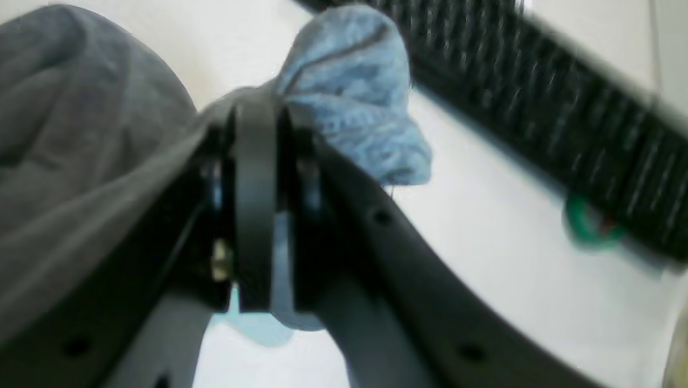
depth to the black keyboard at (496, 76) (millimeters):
465
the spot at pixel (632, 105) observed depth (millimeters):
505
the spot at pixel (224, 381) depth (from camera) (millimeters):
326
